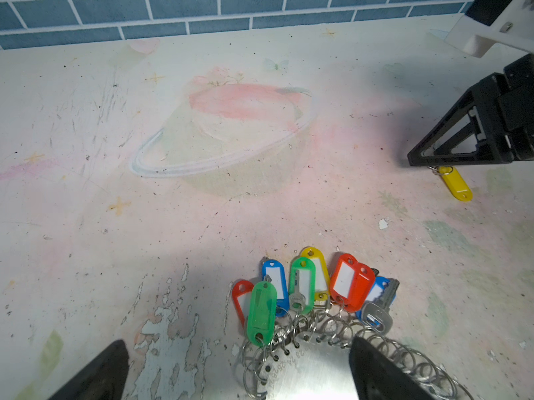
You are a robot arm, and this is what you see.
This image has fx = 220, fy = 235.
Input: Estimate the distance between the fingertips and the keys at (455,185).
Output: 315 mm
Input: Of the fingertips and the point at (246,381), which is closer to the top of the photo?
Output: the fingertips
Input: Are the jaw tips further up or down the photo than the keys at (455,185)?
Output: down
